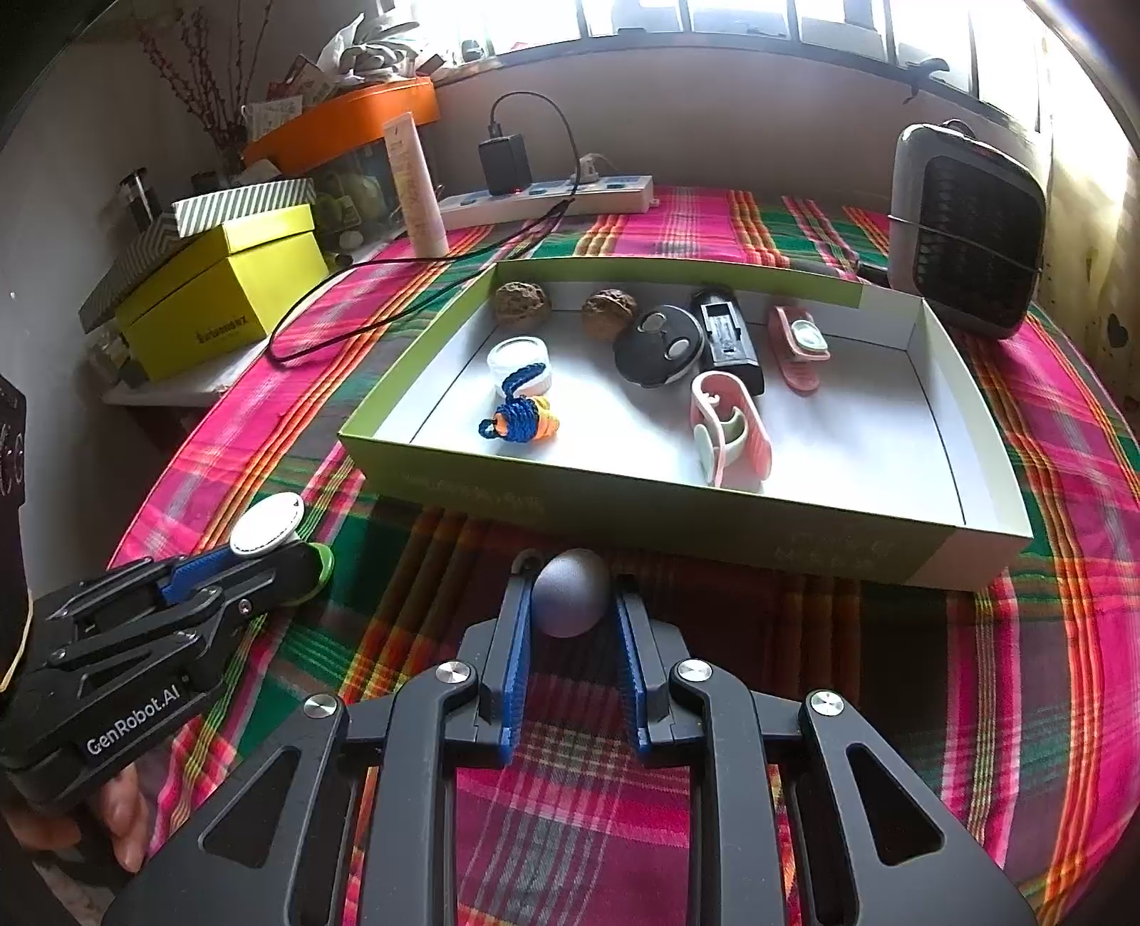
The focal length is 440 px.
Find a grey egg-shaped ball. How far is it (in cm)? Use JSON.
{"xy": [571, 592], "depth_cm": 10.9}
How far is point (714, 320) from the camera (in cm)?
18.1
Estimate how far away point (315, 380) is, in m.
0.252
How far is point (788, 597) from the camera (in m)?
0.119
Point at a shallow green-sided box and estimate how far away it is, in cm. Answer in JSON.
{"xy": [642, 506], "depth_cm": 11.8}
